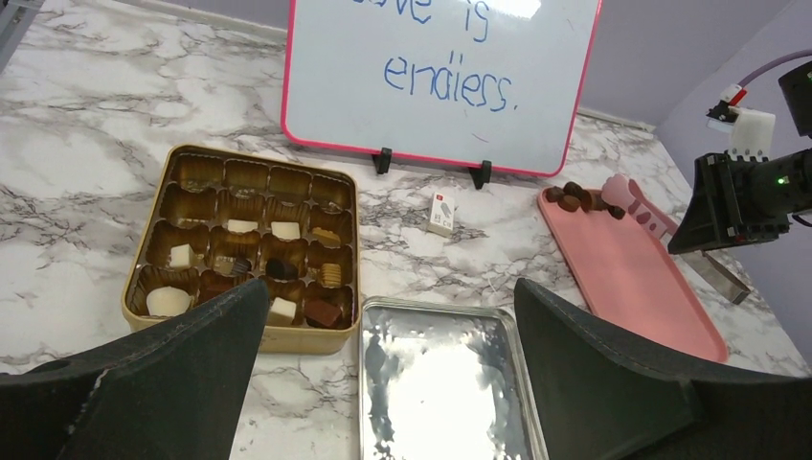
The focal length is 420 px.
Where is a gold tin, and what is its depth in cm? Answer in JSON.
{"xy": [221, 186], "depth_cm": 38.3}
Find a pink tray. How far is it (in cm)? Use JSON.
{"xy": [635, 289], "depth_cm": 60.3}
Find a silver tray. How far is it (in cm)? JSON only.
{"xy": [446, 406], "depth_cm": 40.2}
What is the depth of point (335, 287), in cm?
38.1
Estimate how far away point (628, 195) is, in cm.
57.6
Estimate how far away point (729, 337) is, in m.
0.628
